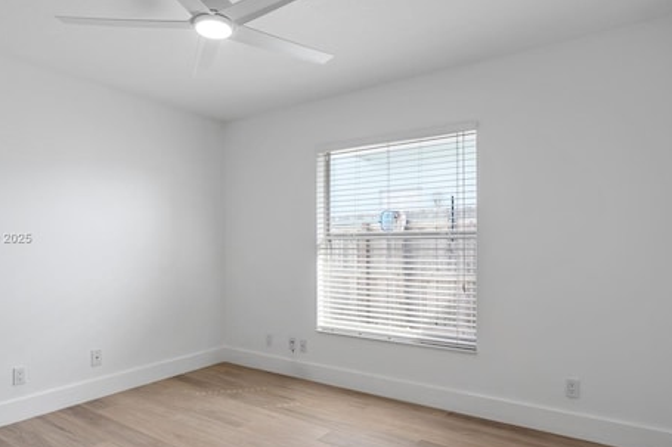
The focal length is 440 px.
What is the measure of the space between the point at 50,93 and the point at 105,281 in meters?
1.51

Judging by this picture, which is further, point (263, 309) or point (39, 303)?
point (263, 309)

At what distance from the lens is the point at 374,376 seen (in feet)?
11.9

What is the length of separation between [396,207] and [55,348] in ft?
9.39

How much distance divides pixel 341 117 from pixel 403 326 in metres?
1.87

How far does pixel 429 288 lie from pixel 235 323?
2172 millimetres

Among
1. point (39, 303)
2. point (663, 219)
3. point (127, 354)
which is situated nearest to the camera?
point (663, 219)

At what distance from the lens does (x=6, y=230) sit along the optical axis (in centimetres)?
297

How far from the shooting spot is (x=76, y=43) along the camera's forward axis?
283 centimetres

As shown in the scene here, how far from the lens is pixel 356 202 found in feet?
12.7

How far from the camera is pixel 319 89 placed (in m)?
3.78

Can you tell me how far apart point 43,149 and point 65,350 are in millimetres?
1536

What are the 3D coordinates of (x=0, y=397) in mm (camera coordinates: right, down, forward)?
(-2304, 1197, 2873)

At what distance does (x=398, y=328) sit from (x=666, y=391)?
5.63 ft

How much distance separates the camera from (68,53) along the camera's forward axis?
2984 mm

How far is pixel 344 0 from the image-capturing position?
242 centimetres

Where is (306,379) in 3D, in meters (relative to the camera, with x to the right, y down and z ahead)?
(-0.28, 1.44, 3.99)

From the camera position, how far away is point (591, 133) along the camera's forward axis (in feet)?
9.40

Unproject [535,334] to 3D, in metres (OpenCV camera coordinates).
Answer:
(1.33, 0.75, 3.00)

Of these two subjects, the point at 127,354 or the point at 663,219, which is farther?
the point at 127,354

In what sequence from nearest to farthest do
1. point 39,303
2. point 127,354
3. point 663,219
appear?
point 663,219, point 39,303, point 127,354

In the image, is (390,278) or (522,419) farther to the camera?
(390,278)

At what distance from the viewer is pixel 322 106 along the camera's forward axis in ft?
13.3
